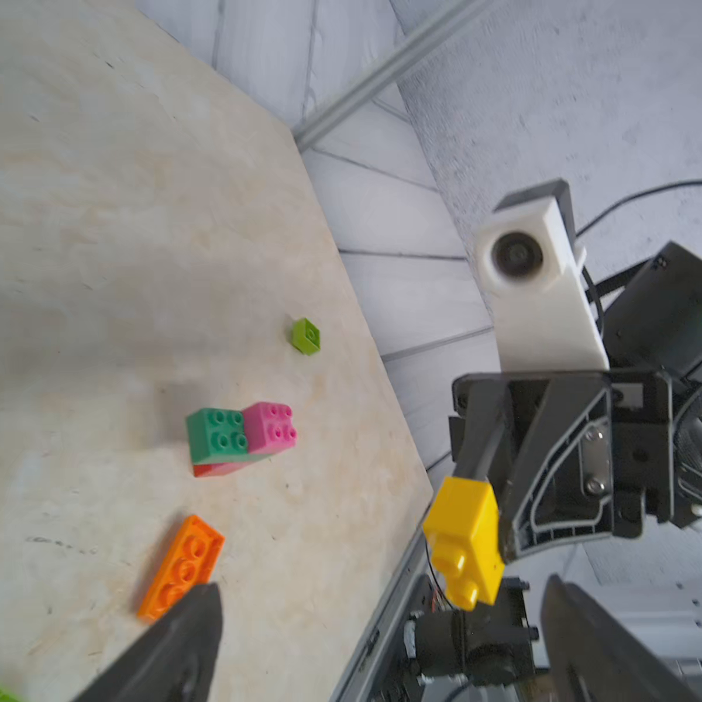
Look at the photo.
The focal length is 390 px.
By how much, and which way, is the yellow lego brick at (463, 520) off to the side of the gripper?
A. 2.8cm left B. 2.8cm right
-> B
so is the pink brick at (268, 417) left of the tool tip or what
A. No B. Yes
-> B
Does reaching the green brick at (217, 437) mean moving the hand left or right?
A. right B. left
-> B
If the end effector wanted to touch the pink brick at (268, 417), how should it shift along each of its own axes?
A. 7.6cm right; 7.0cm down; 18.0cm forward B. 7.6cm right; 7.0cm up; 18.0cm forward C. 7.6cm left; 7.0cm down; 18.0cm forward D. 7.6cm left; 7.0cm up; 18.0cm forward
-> C
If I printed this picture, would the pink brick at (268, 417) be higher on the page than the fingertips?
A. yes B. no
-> A
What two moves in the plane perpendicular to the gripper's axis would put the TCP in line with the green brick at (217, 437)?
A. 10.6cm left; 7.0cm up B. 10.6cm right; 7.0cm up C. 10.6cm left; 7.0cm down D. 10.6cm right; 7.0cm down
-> C
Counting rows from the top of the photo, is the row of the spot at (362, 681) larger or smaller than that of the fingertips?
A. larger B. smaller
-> A
